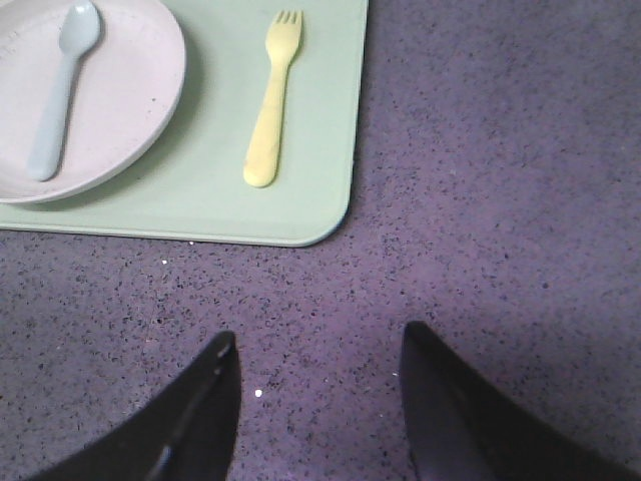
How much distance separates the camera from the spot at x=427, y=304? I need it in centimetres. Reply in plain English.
The spot at x=427, y=304 is at a depth of 29.3 cm.

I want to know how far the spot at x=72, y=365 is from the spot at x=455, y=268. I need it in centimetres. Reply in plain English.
Taking depth into account, the spot at x=72, y=365 and the spot at x=455, y=268 are 23.9 cm apart.

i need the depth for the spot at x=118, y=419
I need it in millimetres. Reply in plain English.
From where the picture was taken, the spot at x=118, y=419 is about 285 mm away.

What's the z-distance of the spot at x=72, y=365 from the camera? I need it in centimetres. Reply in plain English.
Measured from the camera, the spot at x=72, y=365 is 30.1 cm away.

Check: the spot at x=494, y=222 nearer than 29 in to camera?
yes

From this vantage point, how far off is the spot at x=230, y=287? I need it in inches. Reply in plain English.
From the lens, the spot at x=230, y=287 is about 12.2 in away.

